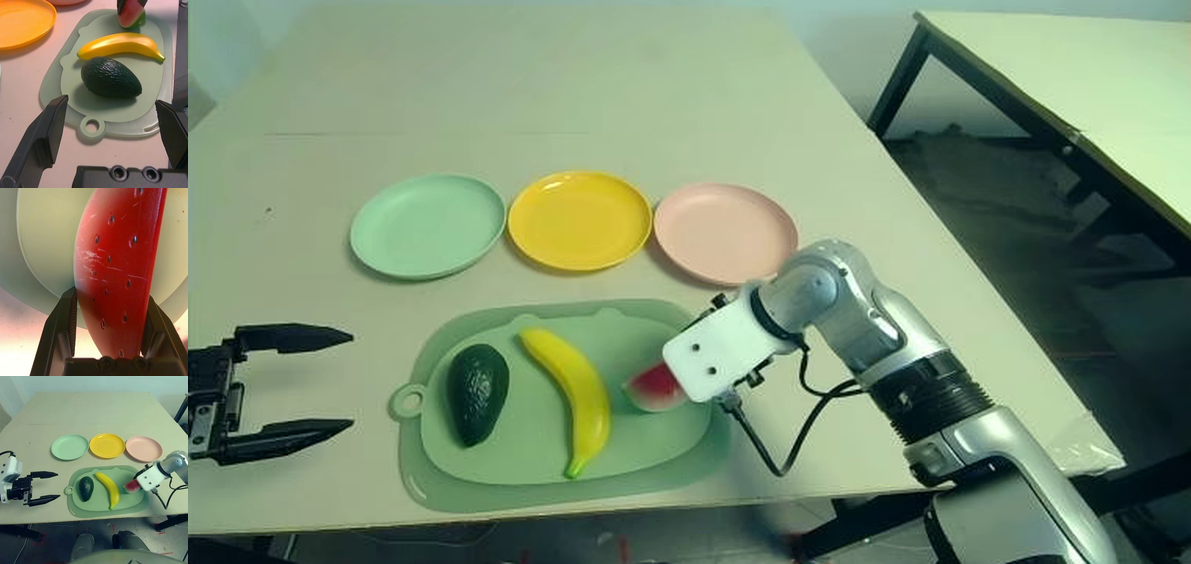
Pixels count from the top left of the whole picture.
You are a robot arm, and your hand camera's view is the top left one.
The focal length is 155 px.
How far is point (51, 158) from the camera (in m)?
0.087
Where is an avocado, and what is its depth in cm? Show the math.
Pixel: (111, 77)
Opposite edges: (81, 69), (142, 89)
Span in pixels = √((142 - 81)² + (89 - 69)²) = 64 px
Real span ≈ 9.3 cm
Distance = focal length · real span / span in pixels = 155 · 9.3 / 64 = 22.5 cm
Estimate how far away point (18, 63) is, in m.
0.295
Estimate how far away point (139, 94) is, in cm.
22.9
